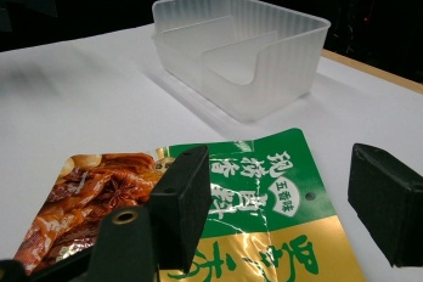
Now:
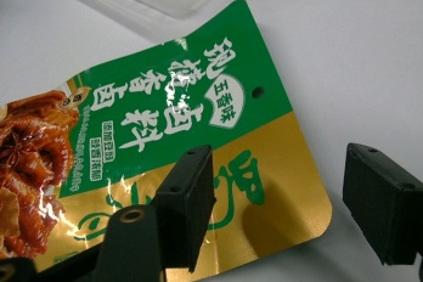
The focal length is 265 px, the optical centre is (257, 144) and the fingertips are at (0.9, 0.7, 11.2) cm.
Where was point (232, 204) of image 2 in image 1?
[294, 271]
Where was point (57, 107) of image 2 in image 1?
[151, 169]
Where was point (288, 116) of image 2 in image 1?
[334, 218]
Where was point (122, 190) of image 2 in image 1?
[206, 245]
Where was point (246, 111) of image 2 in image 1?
[301, 207]
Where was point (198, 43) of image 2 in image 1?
[263, 148]
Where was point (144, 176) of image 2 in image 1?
[223, 239]
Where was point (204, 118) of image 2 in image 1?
[269, 205]
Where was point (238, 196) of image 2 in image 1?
[298, 266]
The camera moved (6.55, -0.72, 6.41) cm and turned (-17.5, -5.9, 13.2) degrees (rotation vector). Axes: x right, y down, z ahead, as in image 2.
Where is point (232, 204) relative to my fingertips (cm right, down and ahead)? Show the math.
Same point in image 1: (294, 271)
Lens distortion: small
With the camera's turn undone = (294, 271) rotated by (17.5, 5.9, -13.2) degrees = (335, 170)
Disparity in x = 335 - 232 = 103 px
Pixels from centre = 335 - 257 = 78 px
Depth = (focal length * move right - pixels from centre * move ahead) / disparity = (265 * 6.55 - 78 * 6.41) / 103 = (1735.75 - 499.98) / 103 = 1235.77 / 103 = 12.0 cm
Right of the camera = (x - centre x) * depth / focal length = (232 - 257) * 12.0 / 265 = -1.1 cm
Down from the camera = (y - centre y) * depth / focal length = (204 - 144) * 12.0 / 265 = 2.7 cm
Offset = (right, down, depth) - fingertips = (-1.1, 2.7, 12.0) - (0.9, 0.7, 11.2) = (-2.0, 2.0, 0.8) cm
Would the fingertips close on that exact spot? no
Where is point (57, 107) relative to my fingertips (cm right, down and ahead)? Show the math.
Same point in image 1: (151, 169)
Lens distortion: small
With the camera's turn undone = (151, 169) rotated by (17.5, 5.9, -13.2) degrees = (180, 108)
Disparity in x = 180 - 57 = 123 px
Pixels from centre = 180 - 257 = -77 px
Depth = (focal length * move right - pixels from centre * move ahead) / disparity = (265 * 6.55 - (-77) * 6.41) / 123 = (1735.75 - (-493.57)) / 123 = 2229.32 / 123 = 18.1 cm
Right of the camera = (x - centre x) * depth / focal length = (57 - 257) * 18.1 / 265 = -13.7 cm
Down from the camera = (y - centre y) * depth / focal length = (107 - 144) * 18.1 / 265 = -2.5 cm
Offset = (right, down, depth) - fingertips = (-13.7, -2.5, 18.1) - (0.9, 0.7, 11.2) = (-14.6, -3.2, 6.9) cm
Would the fingertips close on that exact spot? no
